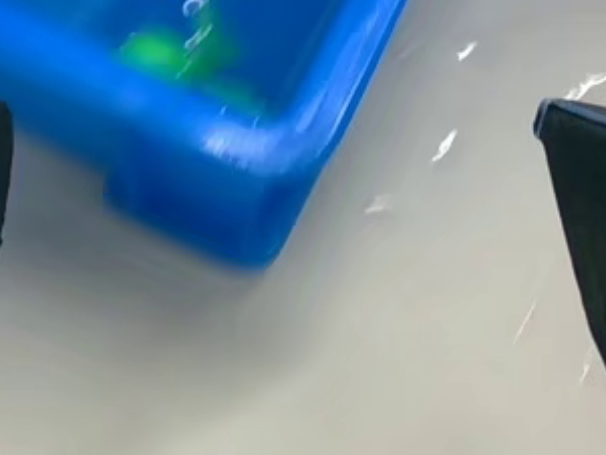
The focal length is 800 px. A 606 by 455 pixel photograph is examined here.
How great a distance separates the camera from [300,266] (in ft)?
0.661

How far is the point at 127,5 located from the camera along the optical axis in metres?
0.205

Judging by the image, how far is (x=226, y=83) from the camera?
0.207m

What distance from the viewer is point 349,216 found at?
0.678 feet

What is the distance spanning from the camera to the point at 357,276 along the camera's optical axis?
0.660ft

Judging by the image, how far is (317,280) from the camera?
200 millimetres

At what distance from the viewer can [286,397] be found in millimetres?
189

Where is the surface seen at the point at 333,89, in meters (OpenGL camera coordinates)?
(0.005, 0.025, -0.144)

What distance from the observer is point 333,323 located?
0.645 ft

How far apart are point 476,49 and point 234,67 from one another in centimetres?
7.1

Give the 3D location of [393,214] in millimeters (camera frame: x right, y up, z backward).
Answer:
(23, 4, -207)

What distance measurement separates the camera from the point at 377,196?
20.9 cm

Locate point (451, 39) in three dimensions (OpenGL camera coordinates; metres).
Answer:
(0.042, 0.054, -0.227)
